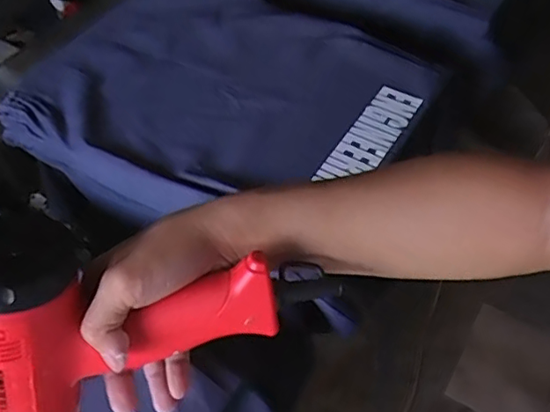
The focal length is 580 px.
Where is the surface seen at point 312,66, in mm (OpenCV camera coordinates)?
(55, -203, 835)

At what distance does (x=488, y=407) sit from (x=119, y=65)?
1.20 meters

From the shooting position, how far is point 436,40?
3.187 ft

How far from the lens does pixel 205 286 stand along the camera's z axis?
352 millimetres

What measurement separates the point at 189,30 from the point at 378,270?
2.139ft

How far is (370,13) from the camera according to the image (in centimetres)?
101.6

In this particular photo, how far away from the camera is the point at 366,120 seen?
2.586 feet

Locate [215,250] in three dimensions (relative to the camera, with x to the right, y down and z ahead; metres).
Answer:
(-0.037, 0.028, 0.359)

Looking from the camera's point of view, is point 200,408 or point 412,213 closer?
point 412,213

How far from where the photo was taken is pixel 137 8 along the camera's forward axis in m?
0.97

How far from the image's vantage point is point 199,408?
0.56 metres

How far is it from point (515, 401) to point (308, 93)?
1.05 metres

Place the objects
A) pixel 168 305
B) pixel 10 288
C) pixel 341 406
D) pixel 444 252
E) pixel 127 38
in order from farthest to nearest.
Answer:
pixel 341 406
pixel 127 38
pixel 444 252
pixel 168 305
pixel 10 288

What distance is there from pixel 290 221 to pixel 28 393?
7.33 inches

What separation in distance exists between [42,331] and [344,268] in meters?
0.19

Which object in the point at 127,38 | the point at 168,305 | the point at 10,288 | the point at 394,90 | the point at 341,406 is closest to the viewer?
the point at 10,288

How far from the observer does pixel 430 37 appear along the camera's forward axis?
38.43 inches

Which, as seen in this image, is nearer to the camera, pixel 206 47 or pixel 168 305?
pixel 168 305

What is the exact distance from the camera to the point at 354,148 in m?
0.76

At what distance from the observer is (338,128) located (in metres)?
0.78

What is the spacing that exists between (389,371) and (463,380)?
0.19 m

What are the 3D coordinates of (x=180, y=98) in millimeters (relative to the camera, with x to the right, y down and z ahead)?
(-135, -155, 825)

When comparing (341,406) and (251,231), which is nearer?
(251,231)
